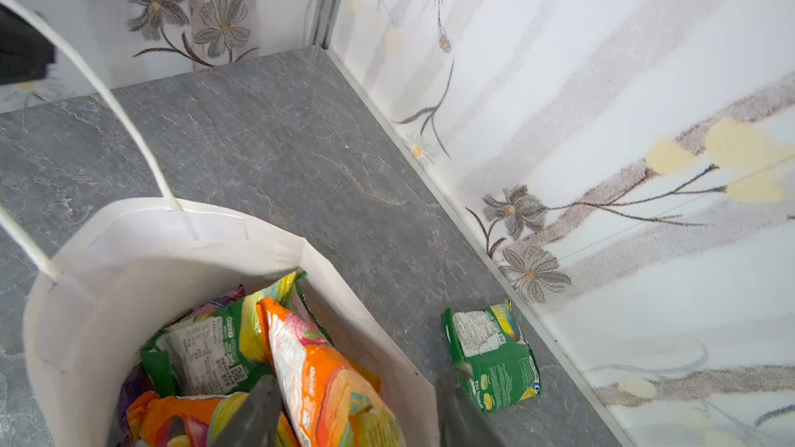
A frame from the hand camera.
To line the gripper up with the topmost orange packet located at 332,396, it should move 1.1 cm to the left and 6.8 cm down.
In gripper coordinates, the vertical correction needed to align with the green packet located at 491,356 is 27.5 cm down.
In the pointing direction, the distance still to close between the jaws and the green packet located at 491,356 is 24.3 cm.
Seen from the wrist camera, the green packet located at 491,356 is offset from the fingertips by 18.8 cm to the right.
